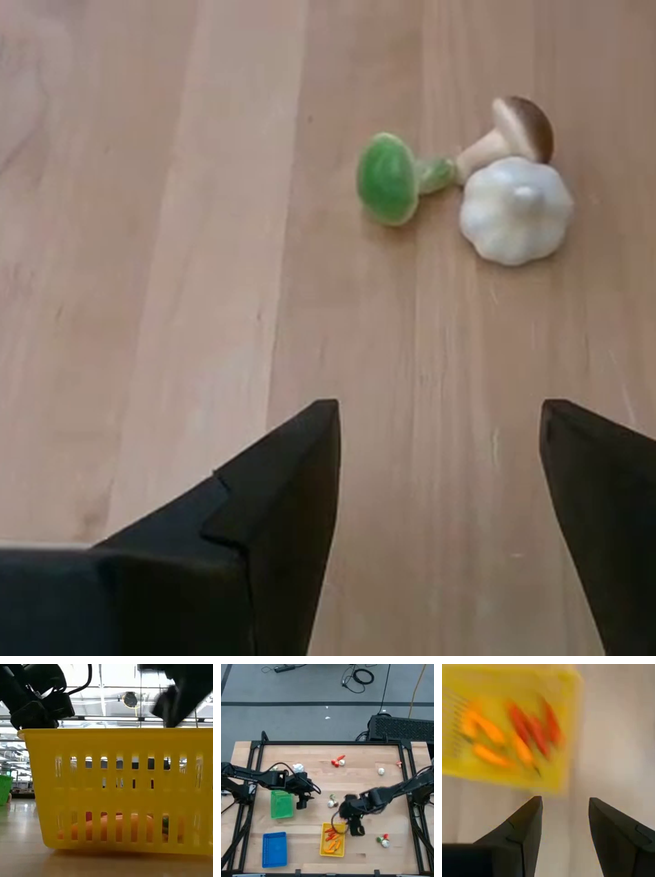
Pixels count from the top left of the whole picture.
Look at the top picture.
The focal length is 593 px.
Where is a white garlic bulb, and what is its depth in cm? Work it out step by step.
Position in the image: (516, 210)
Edges: (464, 196), (566, 227)
Size in the image = sqrt((566 - 464)^2 + (227 - 196)^2) = 107 px
Physical size ≈ 3.5 cm
Depth = focal length * physical size / size in the image = 593 * 3.5 / 107 = 19.4 cm
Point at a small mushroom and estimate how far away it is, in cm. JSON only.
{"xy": [509, 132], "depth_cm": 20.0}
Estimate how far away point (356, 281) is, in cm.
20.6
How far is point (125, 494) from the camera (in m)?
0.183
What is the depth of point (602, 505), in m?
0.084
